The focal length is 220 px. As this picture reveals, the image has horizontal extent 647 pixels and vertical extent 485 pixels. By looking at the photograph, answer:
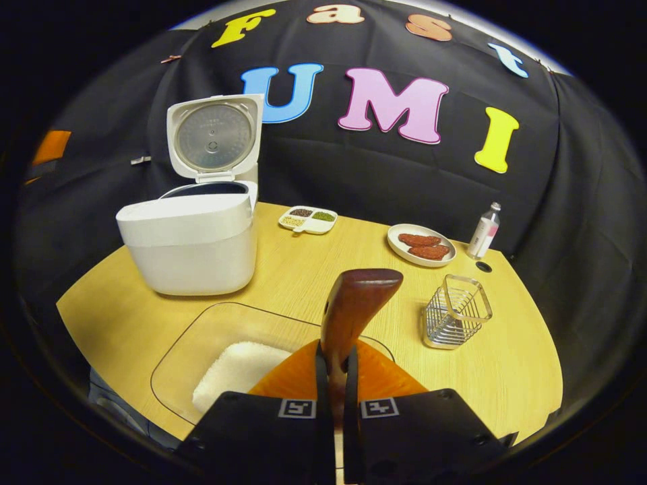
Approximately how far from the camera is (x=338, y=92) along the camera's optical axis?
59.2 cm

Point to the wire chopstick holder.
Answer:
[455, 317]

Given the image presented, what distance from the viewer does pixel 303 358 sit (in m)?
0.11

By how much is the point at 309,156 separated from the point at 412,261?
55.2 cm

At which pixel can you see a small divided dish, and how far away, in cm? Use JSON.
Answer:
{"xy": [307, 219], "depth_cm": 64.2}

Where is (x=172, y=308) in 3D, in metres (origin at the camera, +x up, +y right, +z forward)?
(-0.132, -0.277, 0.307)

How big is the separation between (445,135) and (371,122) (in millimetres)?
272

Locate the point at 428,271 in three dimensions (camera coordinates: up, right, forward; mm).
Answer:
(-77, 250, 467)

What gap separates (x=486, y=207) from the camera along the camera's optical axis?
0.66 m

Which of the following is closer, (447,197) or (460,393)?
(460,393)

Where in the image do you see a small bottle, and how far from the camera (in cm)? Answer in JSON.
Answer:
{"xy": [483, 232], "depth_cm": 48.8}

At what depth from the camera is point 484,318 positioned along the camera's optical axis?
219 mm

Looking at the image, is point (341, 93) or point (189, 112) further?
point (341, 93)

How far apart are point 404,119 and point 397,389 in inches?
31.69

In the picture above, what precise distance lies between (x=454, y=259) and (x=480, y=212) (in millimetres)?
354

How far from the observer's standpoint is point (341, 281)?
0.09 metres

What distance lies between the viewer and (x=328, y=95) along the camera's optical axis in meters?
0.60

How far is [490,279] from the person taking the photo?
43.6cm

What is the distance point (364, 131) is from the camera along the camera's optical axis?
0.65 metres

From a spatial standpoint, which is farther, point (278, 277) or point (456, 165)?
point (456, 165)

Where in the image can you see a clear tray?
(172, 364)

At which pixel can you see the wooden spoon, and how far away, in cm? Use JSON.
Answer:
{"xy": [352, 306], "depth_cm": 9.1}

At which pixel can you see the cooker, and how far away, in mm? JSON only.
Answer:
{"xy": [189, 246], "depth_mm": 277}
